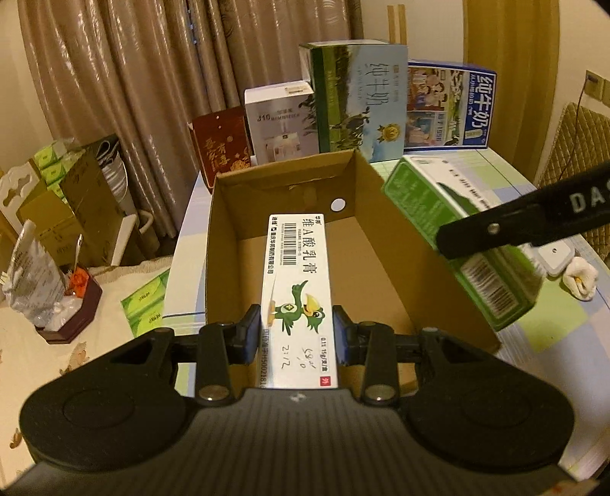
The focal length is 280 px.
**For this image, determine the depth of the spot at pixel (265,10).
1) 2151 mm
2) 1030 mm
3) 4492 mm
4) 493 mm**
2)

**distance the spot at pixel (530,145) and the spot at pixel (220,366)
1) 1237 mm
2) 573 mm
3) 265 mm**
1)

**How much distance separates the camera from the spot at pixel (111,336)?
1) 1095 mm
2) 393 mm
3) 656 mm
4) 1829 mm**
3)

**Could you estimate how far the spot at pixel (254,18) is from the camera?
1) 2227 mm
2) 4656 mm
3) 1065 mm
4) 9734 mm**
3)

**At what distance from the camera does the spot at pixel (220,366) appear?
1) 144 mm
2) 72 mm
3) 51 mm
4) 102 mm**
2)

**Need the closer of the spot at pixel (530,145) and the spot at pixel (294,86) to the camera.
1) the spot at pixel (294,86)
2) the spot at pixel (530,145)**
1)

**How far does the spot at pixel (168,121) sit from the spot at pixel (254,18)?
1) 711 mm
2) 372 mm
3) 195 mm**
1)

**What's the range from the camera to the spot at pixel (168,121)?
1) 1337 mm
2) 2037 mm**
1)

